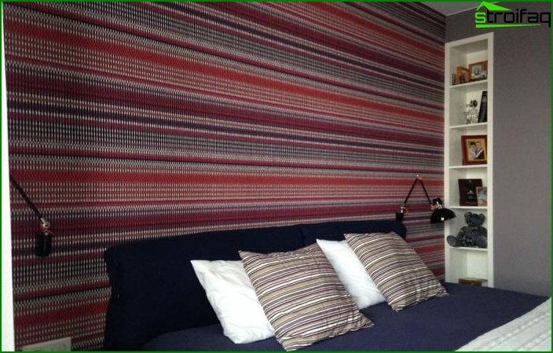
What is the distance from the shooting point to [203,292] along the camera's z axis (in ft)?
6.51

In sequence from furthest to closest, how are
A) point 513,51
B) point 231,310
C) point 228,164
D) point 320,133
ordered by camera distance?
point 513,51 > point 320,133 > point 228,164 > point 231,310

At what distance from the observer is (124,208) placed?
2.09 m

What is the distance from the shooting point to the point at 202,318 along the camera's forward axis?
6.48ft

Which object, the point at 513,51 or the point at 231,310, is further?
the point at 513,51

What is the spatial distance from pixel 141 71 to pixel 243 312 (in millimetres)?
1129

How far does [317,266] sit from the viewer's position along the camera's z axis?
2.03 metres

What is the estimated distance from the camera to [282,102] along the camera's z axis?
2.74 metres

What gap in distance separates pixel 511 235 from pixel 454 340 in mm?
2102

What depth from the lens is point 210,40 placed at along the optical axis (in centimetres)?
240

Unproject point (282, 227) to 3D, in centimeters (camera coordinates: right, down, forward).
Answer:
(3, 26, 251)

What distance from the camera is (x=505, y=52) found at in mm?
3650

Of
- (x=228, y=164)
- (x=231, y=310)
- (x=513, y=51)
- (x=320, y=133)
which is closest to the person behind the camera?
(x=231, y=310)

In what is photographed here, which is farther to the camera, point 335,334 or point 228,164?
point 228,164

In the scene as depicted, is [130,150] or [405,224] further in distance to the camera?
[405,224]

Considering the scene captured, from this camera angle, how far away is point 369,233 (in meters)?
2.69

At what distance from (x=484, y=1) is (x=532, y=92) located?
2.69 ft

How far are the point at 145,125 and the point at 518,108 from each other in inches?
109

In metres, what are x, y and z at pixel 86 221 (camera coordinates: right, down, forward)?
(-0.78, 0.18, 1.98)

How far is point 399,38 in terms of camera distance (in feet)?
11.8

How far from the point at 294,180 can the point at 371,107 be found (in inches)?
36.2

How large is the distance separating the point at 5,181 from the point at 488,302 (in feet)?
7.31

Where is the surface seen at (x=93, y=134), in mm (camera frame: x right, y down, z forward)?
(-756, -172, 1995)
